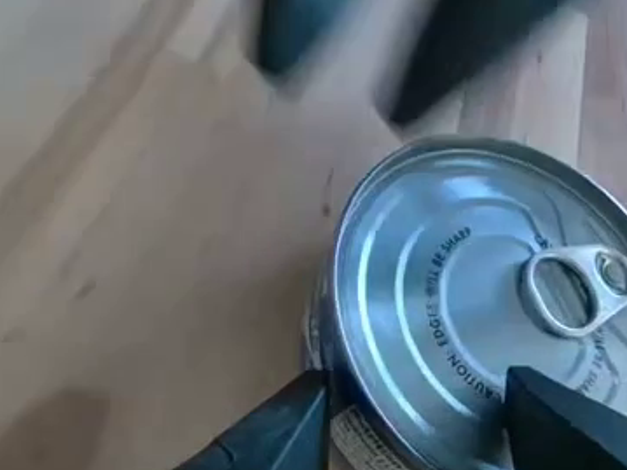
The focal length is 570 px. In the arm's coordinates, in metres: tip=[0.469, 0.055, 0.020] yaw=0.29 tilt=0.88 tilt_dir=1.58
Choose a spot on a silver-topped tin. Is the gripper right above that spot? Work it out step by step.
Silver-topped tin: pixel (510, 336)
Spot straight below the gripper: (427, 391)
Gap right in the picture ≈ 0.016 m
Gap up in the picture ≈ 0.011 m
Picture right, in the arm's axes = (cos(yaw), sin(yaw)) = (cos(0.29), sin(0.29)) = (0.958, 0.286)
Picture up, in the arm's axes = (-sin(yaw), cos(yaw)) = (-0.286, 0.958)
Move = gap right · picture right + gap up · picture up = 0.016 · (0.958, 0.286) + 0.011 · (-0.286, 0.958) = (0.012, 0.015) m
New position = tip + move = (0.469, 0.055) + (0.012, 0.015) = (0.481, 0.070) m
Length of the move = √(0.012² + 0.015²) = 0.019 m
Lined up (within 0.02 m)? 0.019 < 0.02, so yes
